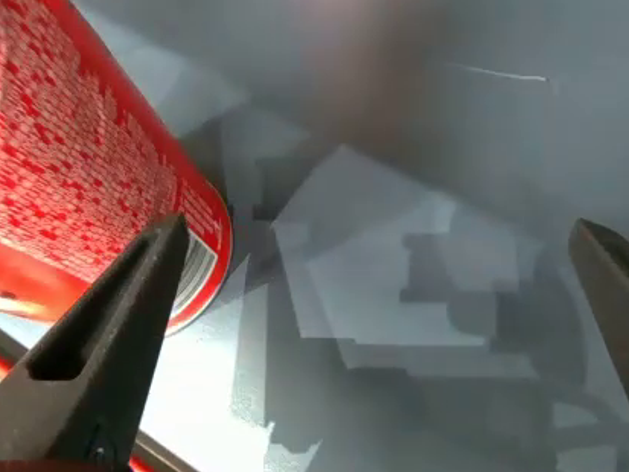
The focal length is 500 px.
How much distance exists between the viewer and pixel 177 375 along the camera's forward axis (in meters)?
0.172

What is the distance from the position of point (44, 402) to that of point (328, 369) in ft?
0.351

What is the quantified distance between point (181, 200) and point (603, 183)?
0.153m

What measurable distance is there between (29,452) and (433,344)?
12.8 cm

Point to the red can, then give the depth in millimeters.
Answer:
(14, 171), 90 millimeters

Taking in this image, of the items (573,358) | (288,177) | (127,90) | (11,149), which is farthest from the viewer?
(288,177)

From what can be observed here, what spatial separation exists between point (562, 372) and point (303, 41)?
0.168 m

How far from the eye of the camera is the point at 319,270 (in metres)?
0.179

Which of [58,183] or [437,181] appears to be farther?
[437,181]

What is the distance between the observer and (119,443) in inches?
3.31

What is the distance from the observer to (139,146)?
4.68 inches

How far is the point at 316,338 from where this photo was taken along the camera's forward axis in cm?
17.1

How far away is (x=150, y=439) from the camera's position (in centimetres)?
16.6

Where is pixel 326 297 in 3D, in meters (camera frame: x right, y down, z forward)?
(0.005, 0.022, 0.176)

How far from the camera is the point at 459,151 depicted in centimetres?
19.1

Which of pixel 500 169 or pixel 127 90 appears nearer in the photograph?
pixel 127 90

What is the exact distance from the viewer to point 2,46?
8.0 cm

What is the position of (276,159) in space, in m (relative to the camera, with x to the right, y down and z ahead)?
(-0.015, -0.030, 0.198)
